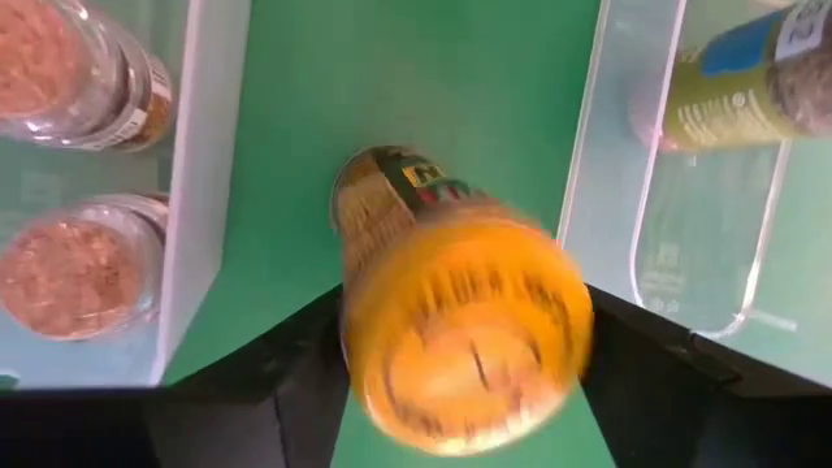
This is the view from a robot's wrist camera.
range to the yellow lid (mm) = 78
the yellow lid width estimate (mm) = 50
